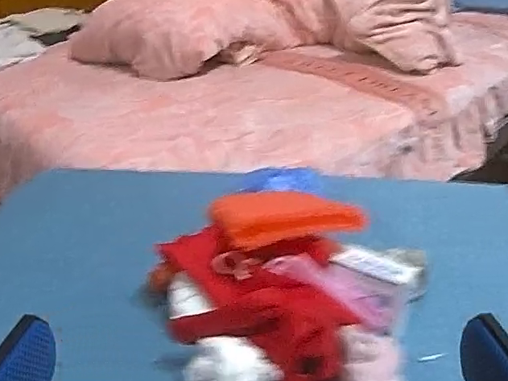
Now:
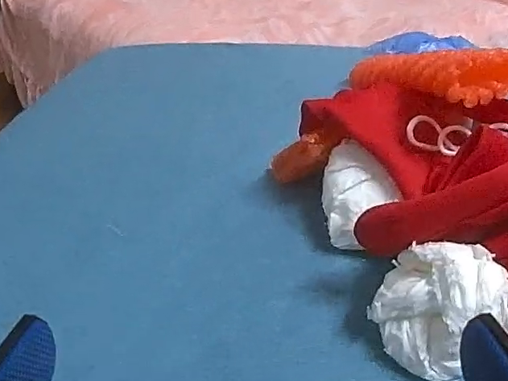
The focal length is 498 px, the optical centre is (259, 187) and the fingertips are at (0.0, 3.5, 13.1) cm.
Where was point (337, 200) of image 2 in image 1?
[175, 308]
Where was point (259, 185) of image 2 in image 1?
[139, 293]
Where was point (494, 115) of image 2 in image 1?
[280, 250]
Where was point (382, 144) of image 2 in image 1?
[202, 272]
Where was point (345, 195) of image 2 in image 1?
[179, 305]
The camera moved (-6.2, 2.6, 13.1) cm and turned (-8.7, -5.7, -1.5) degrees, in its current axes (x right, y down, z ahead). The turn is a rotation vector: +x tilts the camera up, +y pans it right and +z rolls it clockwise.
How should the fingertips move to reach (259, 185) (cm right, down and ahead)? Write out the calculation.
Match in image 1: (139, 293)
Lens distortion: too large to triangulate
Estimated depth ~ 29.0 cm
Right of the camera = (x - centre x) * depth / focal length = (259 - 259) * 29.0 / 498 = 0.0 cm
Down from the camera = (y - centre y) * depth / focal length = (185 - 187) * 29.0 / 498 = -0.1 cm
From the fingertips = (right, down, depth) - fingertips = (0.0, -0.1, 29.0) - (0.0, 3.5, 13.1) = (0.0, -3.6, 15.9) cm
If I closed now, would that point be between the fingertips? no
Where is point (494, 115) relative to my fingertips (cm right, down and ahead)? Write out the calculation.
Match in image 1: (280, 250)
Lens distortion: too large to triangulate
Estimated depth ~ 20.6 cm
Right of the camera ~ 10.7 cm
Down from the camera ~ -3.3 cm
From the fingertips = (right, down, depth) - fingertips = (10.7, -3.3, 20.6) - (0.0, 3.5, 13.1) = (10.7, -6.8, 7.5) cm
If I closed now, would that point be between the fingertips? no
